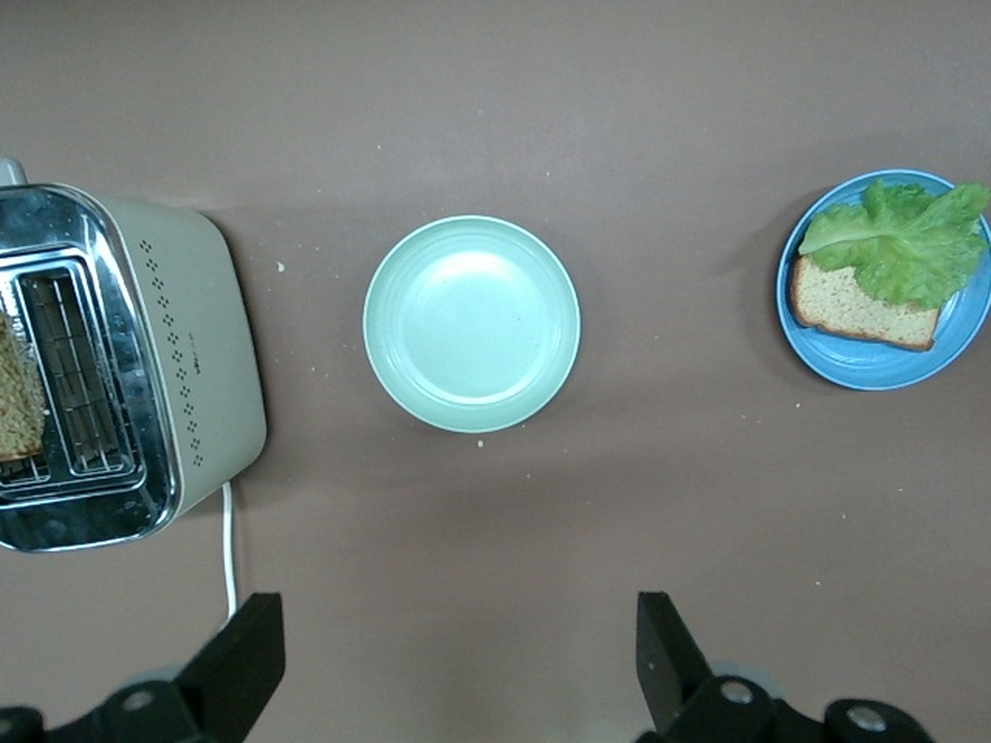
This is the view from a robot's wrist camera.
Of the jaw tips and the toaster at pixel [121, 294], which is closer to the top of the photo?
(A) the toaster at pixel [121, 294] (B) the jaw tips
(A) the toaster at pixel [121, 294]
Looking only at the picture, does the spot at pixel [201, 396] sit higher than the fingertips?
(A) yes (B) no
(A) yes
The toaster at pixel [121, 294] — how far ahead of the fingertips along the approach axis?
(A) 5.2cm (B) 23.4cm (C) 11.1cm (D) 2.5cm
(B) 23.4cm
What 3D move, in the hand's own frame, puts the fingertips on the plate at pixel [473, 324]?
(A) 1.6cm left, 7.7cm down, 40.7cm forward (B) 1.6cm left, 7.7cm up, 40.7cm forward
(B) 1.6cm left, 7.7cm up, 40.7cm forward
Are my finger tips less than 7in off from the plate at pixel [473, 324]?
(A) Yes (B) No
(B) No
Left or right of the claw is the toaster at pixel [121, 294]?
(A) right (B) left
(B) left
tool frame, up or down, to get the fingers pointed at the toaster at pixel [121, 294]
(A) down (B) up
(B) up
